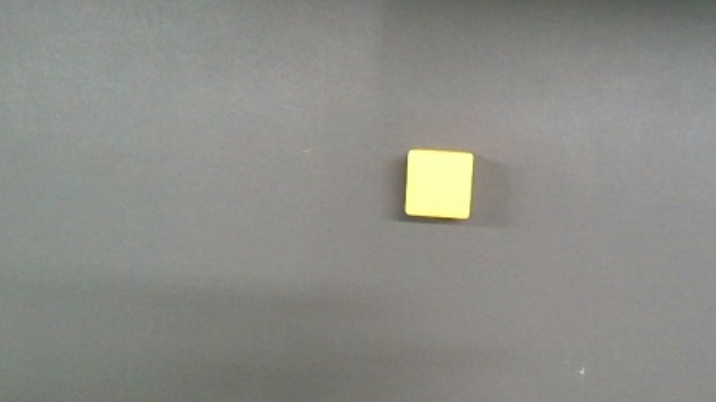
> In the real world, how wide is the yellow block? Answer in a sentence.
That'd be about 5.1 centimeters.
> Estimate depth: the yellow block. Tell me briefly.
Around 47.0 centimeters.
